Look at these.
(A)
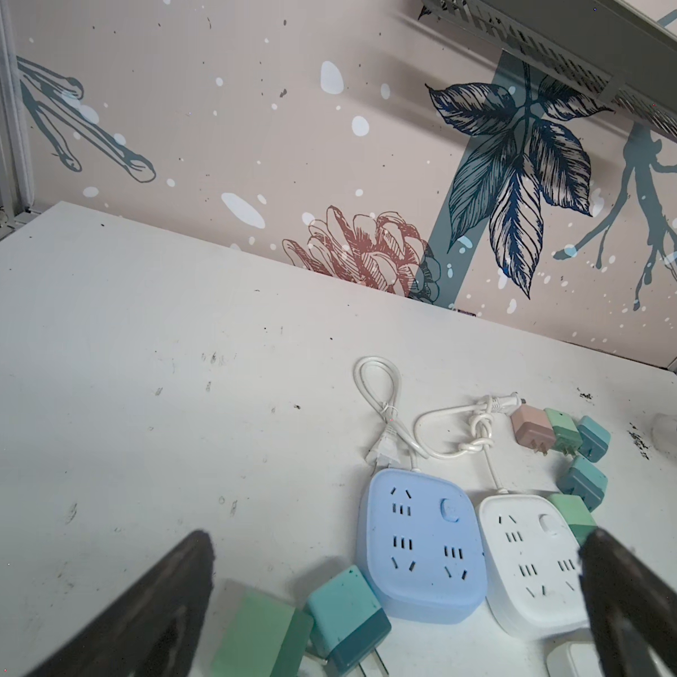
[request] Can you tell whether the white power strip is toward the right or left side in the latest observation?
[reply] right
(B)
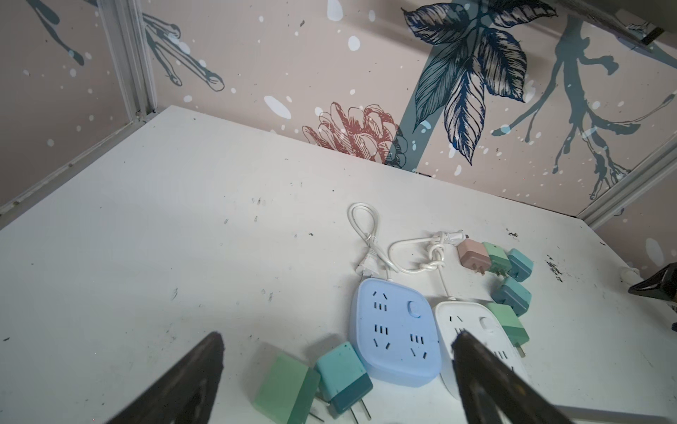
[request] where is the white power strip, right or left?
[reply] right
